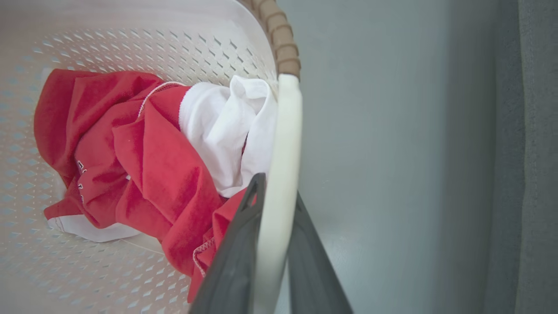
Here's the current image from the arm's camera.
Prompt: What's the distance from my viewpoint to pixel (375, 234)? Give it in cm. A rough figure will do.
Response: 20

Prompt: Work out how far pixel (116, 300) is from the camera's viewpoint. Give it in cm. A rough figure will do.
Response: 18

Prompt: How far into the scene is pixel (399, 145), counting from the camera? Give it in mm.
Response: 204

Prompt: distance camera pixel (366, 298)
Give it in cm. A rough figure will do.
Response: 20

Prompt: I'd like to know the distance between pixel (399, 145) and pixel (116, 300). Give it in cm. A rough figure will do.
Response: 29

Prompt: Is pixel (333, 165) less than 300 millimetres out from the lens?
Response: Yes

